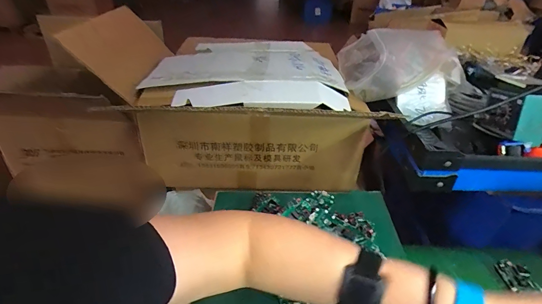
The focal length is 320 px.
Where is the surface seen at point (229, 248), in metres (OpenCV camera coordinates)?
(-0.037, 0.087, 0.286)

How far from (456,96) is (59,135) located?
899 millimetres

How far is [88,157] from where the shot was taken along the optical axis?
2.479ft

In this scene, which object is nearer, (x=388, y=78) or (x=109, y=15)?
(x=388, y=78)

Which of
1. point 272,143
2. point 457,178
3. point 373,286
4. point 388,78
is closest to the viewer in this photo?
point 373,286

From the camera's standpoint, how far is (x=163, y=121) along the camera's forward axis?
0.63 m

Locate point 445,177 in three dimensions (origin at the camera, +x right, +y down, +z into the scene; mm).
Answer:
(302, 44, 548)

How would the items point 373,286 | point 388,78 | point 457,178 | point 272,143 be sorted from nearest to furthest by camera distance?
point 373,286
point 457,178
point 388,78
point 272,143

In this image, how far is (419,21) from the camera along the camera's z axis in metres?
1.40

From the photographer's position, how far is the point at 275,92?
62.2 cm

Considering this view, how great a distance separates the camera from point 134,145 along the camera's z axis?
0.75m

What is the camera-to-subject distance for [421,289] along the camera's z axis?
0.27 metres

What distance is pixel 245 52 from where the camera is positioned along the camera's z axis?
2.600ft

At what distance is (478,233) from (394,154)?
277 millimetres

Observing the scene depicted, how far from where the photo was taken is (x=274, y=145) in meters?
0.69

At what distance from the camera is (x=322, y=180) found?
0.73m

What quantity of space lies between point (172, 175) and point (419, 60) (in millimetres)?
576

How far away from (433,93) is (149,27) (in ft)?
2.23

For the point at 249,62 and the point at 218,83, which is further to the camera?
the point at 249,62

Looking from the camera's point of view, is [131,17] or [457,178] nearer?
[457,178]

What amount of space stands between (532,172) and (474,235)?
0.674ft

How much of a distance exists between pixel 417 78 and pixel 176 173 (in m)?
0.55

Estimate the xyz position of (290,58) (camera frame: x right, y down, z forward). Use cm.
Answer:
(4.5, -21.9, 74.2)
